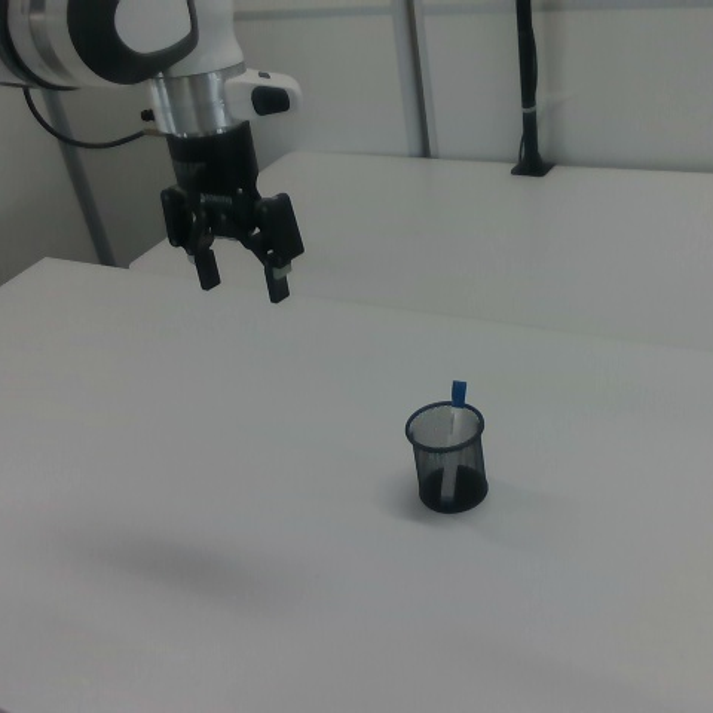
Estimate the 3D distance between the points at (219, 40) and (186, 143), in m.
0.09
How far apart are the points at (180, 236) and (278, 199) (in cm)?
13.6
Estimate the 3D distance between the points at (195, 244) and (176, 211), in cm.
3.6
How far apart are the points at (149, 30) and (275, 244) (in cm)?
21.3
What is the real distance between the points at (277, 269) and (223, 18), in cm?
22.2
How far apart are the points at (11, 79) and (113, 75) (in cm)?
11.1
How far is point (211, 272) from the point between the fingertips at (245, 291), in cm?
4.6
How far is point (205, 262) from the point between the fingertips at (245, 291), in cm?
5.2
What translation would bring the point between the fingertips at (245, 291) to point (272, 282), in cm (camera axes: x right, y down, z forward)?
3.3, -0.5, -4.3
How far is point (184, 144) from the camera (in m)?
0.79
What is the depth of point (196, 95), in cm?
75.8
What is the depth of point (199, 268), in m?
0.90
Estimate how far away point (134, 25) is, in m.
0.67
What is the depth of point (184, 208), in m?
0.88
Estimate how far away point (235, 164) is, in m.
0.80
